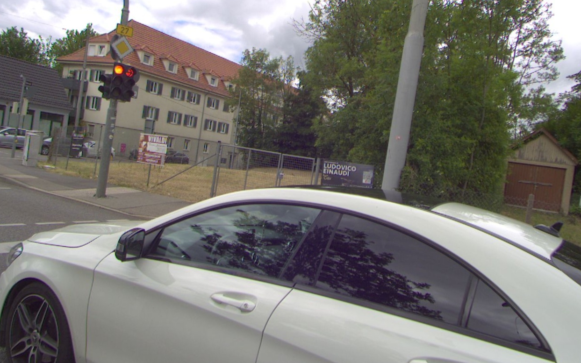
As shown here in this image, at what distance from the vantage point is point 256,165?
1714 inches

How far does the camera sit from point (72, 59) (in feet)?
167

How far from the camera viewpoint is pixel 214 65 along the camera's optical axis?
65.3m

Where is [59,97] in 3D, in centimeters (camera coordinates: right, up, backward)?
(-2210, 773, -4368)

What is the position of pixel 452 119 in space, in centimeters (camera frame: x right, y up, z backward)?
(401, 149, -1141)

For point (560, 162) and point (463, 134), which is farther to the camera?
point (560, 162)

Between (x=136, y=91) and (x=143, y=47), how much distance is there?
140 ft

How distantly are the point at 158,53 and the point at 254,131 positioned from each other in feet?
63.5

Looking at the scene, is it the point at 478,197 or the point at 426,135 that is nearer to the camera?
the point at 426,135

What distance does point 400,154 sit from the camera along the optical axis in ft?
31.1

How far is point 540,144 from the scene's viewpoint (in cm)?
2175

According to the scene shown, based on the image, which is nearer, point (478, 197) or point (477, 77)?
point (477, 77)

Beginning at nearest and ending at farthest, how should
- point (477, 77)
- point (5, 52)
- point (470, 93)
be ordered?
point (477, 77) → point (470, 93) → point (5, 52)

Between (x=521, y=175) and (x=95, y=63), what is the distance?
4312 centimetres

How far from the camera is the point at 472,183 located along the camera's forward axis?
12993mm

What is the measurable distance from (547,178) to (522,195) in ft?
4.27

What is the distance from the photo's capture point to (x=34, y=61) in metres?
48.6

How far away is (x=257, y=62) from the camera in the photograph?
43267 millimetres

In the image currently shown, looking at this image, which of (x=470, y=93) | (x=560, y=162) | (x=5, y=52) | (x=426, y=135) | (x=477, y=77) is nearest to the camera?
(x=426, y=135)

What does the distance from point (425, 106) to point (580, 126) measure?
44.7 feet

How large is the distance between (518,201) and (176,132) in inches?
1684

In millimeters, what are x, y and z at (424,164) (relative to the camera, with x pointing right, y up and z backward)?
(2829, 358, -9736)

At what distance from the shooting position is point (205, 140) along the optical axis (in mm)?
61233
